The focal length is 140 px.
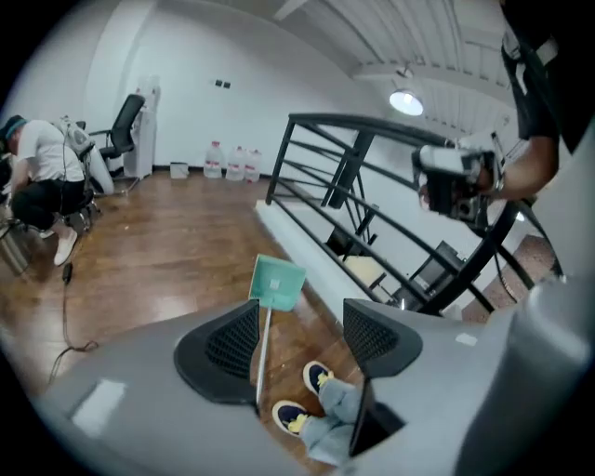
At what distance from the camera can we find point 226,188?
159.0 cm

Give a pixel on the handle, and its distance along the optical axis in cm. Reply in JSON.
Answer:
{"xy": [264, 349], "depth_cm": 44.7}

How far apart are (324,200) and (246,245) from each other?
4.118ft

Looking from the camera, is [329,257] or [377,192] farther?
[377,192]

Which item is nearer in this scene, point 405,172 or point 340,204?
point 340,204

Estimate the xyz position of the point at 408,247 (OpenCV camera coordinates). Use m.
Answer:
(3.518, 0.368, 3.824)

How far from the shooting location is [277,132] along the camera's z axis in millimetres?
2010

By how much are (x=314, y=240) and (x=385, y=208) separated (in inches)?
186.11

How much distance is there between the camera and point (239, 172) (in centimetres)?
190.5

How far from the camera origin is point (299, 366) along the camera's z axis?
17.15 inches

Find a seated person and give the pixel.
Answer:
(42, 177)

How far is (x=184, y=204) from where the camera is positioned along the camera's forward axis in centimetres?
103.9

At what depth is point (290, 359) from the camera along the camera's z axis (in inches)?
17.77

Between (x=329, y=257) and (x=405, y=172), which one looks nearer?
(x=329, y=257)

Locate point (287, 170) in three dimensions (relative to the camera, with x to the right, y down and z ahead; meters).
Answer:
(-0.224, -1.334, 2.682)

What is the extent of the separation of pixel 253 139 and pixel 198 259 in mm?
2070

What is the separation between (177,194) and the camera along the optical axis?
110.9cm

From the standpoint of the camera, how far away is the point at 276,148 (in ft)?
7.18

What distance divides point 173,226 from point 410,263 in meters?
5.46

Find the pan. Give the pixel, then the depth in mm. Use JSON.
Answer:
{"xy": [277, 282], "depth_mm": 631}
